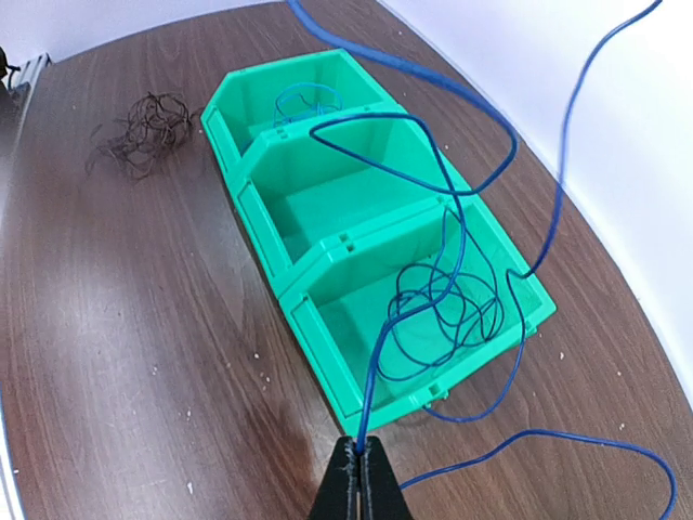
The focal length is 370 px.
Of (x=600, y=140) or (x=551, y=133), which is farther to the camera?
(x=551, y=133)

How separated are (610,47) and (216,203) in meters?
0.493

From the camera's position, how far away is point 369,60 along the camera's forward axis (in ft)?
1.702

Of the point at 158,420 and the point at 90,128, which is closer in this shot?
the point at 158,420

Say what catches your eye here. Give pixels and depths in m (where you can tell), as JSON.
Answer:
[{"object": "thin blue cable", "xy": [370, 385]}, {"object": "small coil", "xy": [305, 103], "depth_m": 0.422}, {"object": "white wall", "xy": [606, 130], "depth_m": 0.369}, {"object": "brown table", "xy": [130, 325], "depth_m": 0.284}, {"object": "green bin", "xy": [319, 352], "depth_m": 0.261}]

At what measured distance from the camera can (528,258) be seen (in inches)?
14.60

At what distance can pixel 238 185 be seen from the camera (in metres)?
0.318

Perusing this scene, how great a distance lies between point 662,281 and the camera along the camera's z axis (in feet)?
1.150

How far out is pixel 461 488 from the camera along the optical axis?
253mm

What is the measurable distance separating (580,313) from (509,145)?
24.5 cm

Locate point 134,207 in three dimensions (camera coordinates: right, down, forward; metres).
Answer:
(-0.231, -0.053, 0.343)

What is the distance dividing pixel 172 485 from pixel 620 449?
0.423 metres

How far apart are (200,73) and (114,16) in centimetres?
31.2

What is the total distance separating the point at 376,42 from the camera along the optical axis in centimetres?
55.2

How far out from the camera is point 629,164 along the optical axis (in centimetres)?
35.5

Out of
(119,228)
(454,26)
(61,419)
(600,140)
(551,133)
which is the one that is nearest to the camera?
(61,419)

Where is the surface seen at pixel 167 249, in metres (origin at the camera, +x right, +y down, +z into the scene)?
(-0.178, -0.007, 0.325)

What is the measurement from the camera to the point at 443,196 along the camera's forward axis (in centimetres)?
29.0
